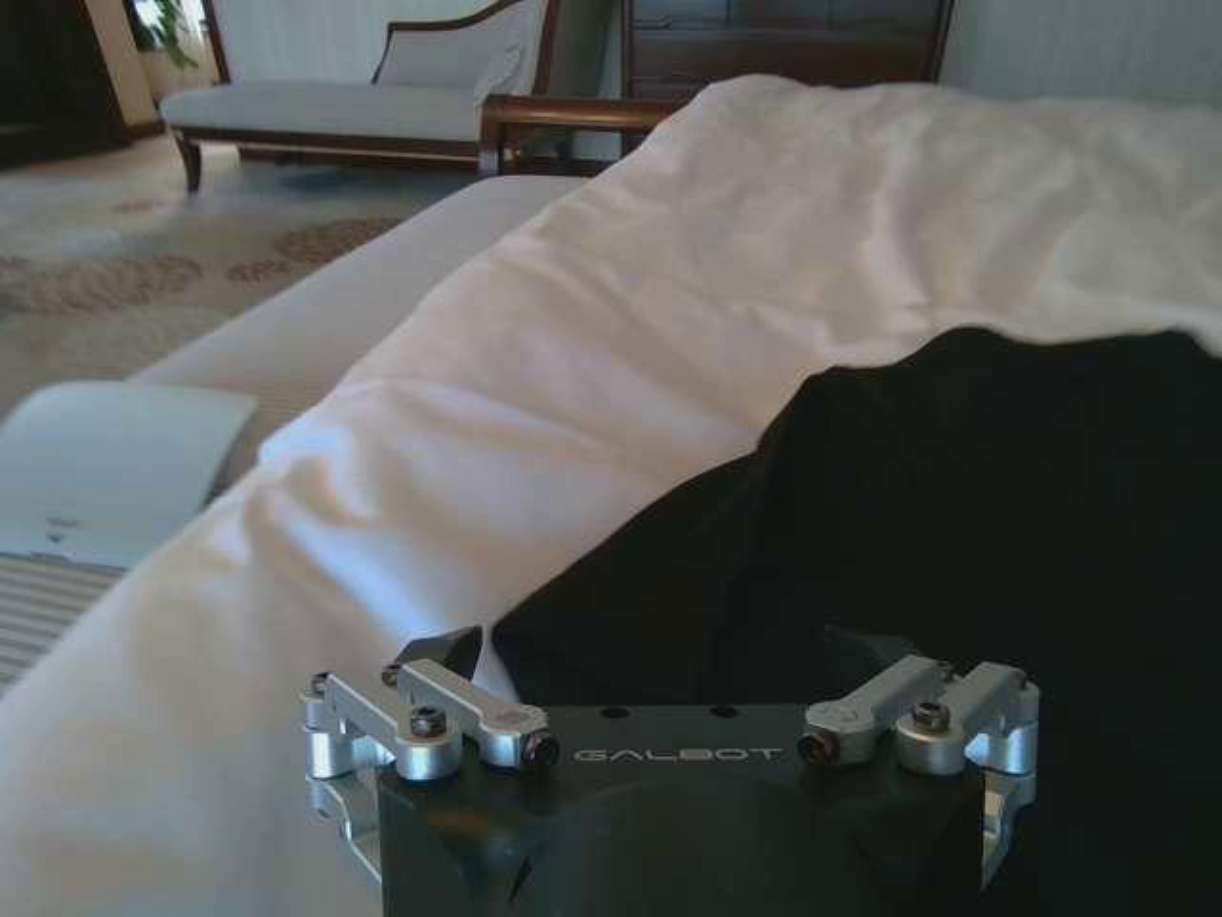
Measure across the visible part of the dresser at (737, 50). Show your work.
True size ≈ 108.9 cm
Opposite edges: (623, 50), (942, 50)
Apparent size = 942 - 623 = 319 px
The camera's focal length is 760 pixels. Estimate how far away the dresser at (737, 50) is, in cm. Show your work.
Distance = focal length × true size / apparent size = 760 × 108.9 / 319 = 259.4 cm
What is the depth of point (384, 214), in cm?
284.6
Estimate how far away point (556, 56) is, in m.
2.578
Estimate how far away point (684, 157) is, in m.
0.724
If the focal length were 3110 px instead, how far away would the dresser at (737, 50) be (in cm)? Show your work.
Distance = focal length × true size / apparent size = 3110 × 108.9 / 319 = 1061.7 cm
